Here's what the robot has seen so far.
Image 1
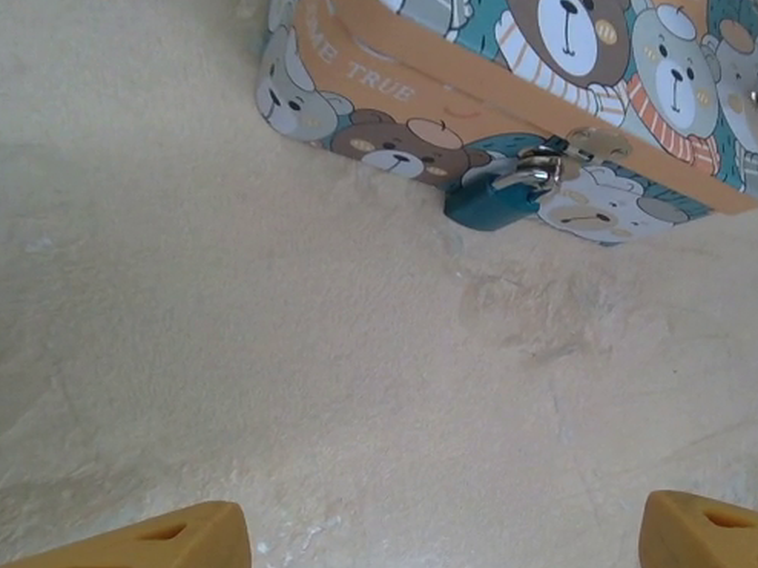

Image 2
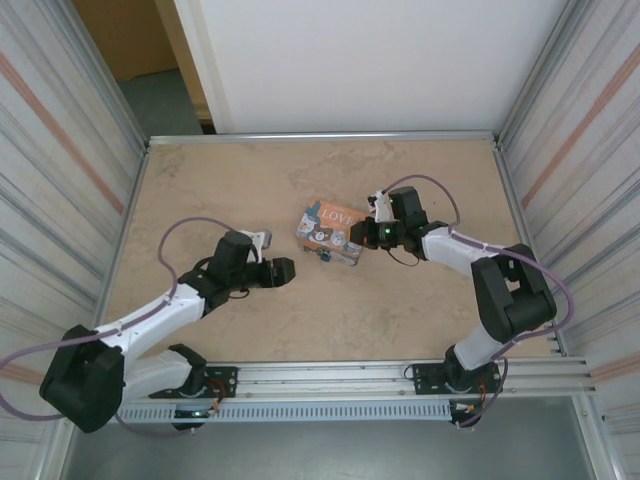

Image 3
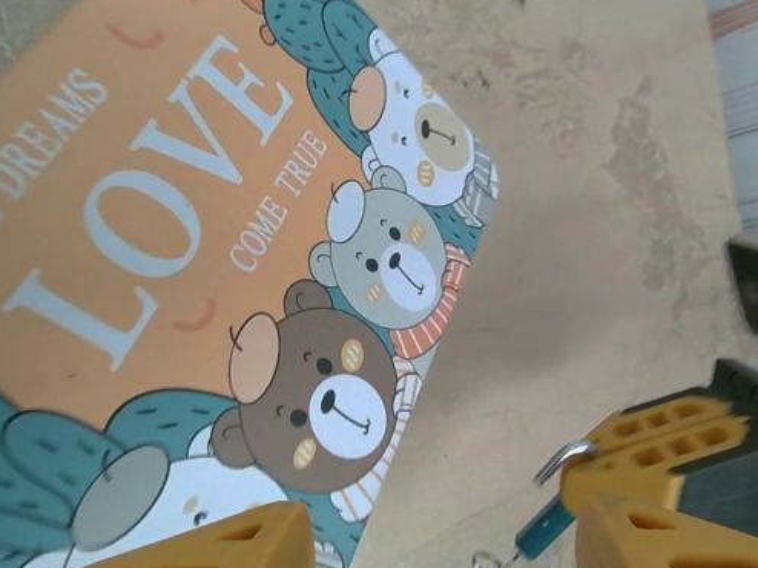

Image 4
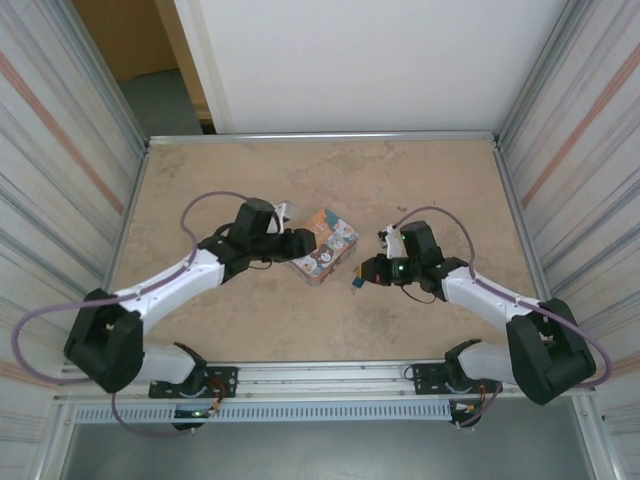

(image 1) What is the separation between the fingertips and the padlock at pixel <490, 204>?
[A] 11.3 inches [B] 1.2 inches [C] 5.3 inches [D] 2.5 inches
[C] 5.3 inches
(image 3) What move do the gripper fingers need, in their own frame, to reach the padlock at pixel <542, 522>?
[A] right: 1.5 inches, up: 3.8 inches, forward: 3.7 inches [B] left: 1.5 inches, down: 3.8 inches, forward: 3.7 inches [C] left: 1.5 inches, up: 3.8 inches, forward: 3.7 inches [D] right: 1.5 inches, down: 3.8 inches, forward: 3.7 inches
[D] right: 1.5 inches, down: 3.8 inches, forward: 3.7 inches
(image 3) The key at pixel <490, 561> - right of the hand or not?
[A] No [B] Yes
[B] Yes
